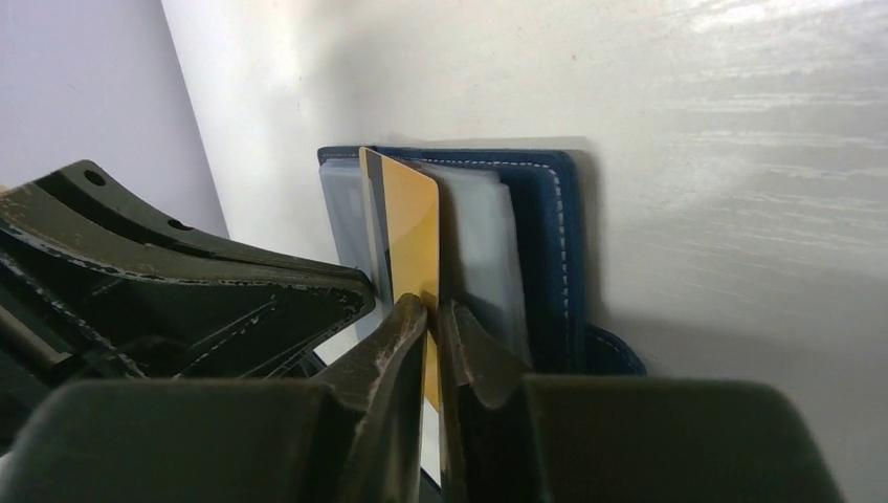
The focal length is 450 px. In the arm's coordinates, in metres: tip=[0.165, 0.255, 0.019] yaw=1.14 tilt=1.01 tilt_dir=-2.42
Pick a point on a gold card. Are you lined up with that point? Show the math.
Gold card: at (399, 189)
Spot straight below the gripper: (466, 291)
Offset right in the picture ≈ -0.020 m
Offset up in the picture ≈ 0.034 m
Picture right, in the arm's axes = (cos(yaw), sin(yaw)) = (cos(1.14), sin(1.14)) = (0.418, 0.909)
Picture up, in the arm's axes = (-sin(yaw), cos(yaw)) = (-0.909, 0.418)
Move = offset right × picture right + offset up × picture up = -0.020 × (0.418, 0.909) + 0.034 × (-0.909, 0.418) = (-0.039, -0.004) m
New position = tip + move = (0.165, 0.255) + (-0.039, -0.004) = (0.126, 0.251) m
Length of the move = √((-0.039)² + (-0.004)²) = 0.039 m
Lined up (within 0.02 m)? 0.039 ≥ 0.02, so no
